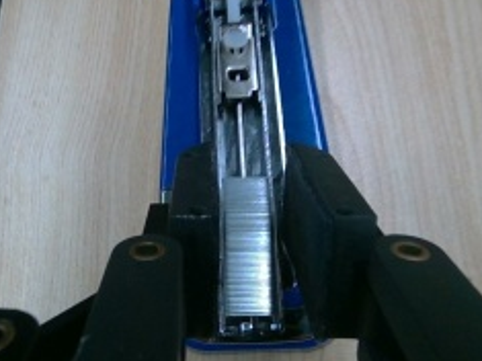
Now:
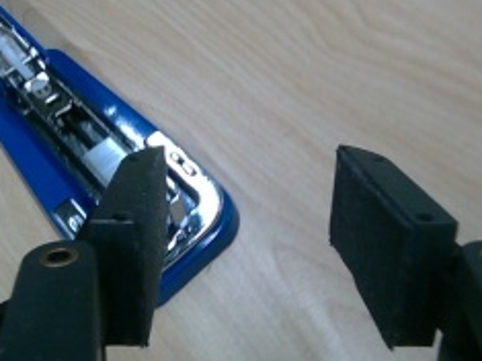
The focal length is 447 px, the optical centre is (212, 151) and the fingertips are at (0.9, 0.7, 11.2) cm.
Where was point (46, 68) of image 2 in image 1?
[258, 17]
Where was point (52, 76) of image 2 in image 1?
[257, 34]
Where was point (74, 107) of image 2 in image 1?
[254, 98]
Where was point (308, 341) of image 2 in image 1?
out of view
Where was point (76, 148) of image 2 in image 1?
[222, 148]
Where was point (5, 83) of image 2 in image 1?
[204, 4]
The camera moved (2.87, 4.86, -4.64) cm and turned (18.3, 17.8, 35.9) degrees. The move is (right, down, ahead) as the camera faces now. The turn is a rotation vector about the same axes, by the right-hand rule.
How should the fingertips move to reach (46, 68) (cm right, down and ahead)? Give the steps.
Match in image 1: (258, 17)
Lens distortion: small
Without the rotation = (258, 17) rotated by (-18.3, -17.8, -35.9) degrees = (82, 195)
Parallax in y = 195 - 68 = 127 px
Pixels from centre = 195 - 151 = 44 px
Depth = (focal length * move down - pixels from centre * move ahead) / parallax = (447 * 4.86 - 44 * (-4.64)) / 127 = (2172.42 - (-204.16)) / 127 = 2376.58 / 127 = 18.7 cm
Right of the camera = (x - centre x) * depth / focal length = (46 - 212) * 18.7 / 447 = -6.9 cm
Down from the camera = (y - centre y) * depth / focal length = (68 - 151) * 18.7 / 447 = -3.5 cm
Offset = (right, down, depth) - fingertips = (-6.9, -3.5, 18.7) - (0.9, 0.7, 11.2) = (-7.8, -4.2, 7.5) cm
If I closed now, would that point be between the fingertips? no
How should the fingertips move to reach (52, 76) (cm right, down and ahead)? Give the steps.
Match in image 1: (257, 34)
Lens distortion: small
Without the rotation = (257, 34) rotated by (-18.3, -17.8, -35.9) degrees = (91, 209)
Parallax in y = 209 - 76 = 133 px
Pixels from centre = 209 - 151 = 58 px
Depth = (focal length * move down - pixels from centre * move ahead) / parallax = (447 * 4.86 - 58 * (-4.64)) / 133 = (2172.42 - (-269.12)) / 133 = 2441.54 / 133 = 18.4 cm
Right of the camera = (x - centre x) * depth / focal length = (52 - 212) * 18.4 / 447 = -6.6 cm
Down from the camera = (y - centre y) * depth / focal length = (76 - 151) * 18.4 / 447 = -3.1 cm
Offset = (right, down, depth) - fingertips = (-6.6, -3.1, 18.4) - (0.9, 0.7, 11.2) = (-7.5, -3.8, 7.2) cm
If I closed now, would that point be between the fingertips? no
